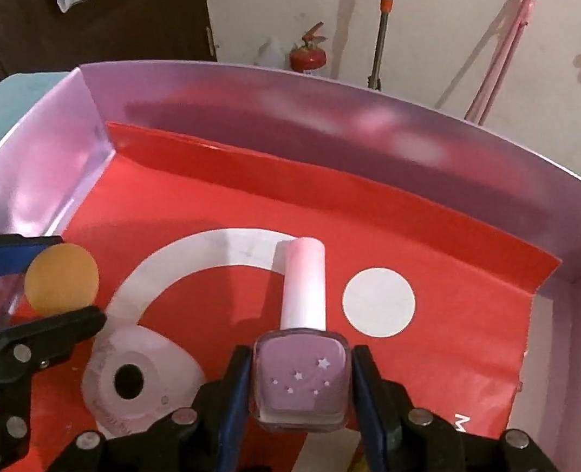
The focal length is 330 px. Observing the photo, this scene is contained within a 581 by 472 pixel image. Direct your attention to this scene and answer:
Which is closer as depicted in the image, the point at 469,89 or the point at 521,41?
the point at 521,41

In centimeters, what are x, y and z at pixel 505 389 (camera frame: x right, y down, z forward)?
(9.6, 6.6, 11.3)

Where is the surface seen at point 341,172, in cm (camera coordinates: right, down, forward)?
(2.2, -2.7, 14.0)

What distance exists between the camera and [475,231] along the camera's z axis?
130mm

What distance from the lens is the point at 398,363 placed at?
0.13m

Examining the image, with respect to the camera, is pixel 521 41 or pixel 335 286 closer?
pixel 335 286

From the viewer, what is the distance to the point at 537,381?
117mm

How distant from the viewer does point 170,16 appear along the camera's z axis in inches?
36.21

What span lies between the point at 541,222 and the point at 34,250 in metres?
0.23

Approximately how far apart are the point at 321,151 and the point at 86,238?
0.14 m

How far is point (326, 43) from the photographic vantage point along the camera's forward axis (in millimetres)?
1034

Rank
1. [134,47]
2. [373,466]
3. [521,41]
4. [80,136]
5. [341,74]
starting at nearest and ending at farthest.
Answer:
1. [373,466]
2. [80,136]
3. [521,41]
4. [134,47]
5. [341,74]

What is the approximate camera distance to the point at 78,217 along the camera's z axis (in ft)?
0.56

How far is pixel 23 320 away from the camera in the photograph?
0.14 m

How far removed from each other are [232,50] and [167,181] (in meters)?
1.28

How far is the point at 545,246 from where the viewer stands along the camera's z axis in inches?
4.99

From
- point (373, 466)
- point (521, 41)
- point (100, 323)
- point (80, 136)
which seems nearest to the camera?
point (373, 466)

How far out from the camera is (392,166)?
13.6 cm

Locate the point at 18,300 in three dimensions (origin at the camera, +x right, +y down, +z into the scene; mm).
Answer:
(-160, 32, 143)

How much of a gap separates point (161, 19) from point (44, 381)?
3.817ft

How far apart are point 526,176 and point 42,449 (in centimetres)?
25.2

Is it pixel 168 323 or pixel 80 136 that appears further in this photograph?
pixel 80 136

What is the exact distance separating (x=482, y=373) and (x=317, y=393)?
0.257 feet
